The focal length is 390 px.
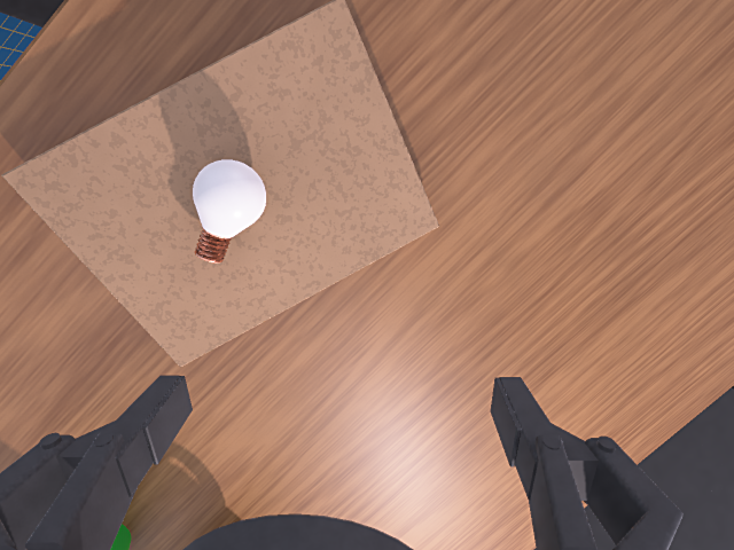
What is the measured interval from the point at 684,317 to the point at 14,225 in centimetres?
47.6

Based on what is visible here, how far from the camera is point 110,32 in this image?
7.21 inches

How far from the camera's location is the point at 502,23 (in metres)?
0.21

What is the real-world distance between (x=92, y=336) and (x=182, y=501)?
147mm

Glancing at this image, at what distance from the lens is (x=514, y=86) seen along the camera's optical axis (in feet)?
0.75

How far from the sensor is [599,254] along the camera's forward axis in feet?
0.94

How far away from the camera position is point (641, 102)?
247 mm

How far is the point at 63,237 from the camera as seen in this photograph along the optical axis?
19.1cm

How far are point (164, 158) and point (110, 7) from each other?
0.07m

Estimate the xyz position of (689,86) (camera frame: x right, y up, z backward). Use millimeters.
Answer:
(212, 123, -249)

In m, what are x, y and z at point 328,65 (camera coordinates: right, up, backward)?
(-0.018, 0.099, -0.185)

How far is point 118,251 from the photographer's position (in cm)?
19.8

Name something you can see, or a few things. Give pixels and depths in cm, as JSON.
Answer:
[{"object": "bulb", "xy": [226, 205], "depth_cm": 16.9}, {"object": "box", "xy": [268, 123], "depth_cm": 18.9}]

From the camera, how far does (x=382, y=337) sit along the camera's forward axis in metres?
0.28

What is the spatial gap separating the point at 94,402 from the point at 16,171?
0.482ft
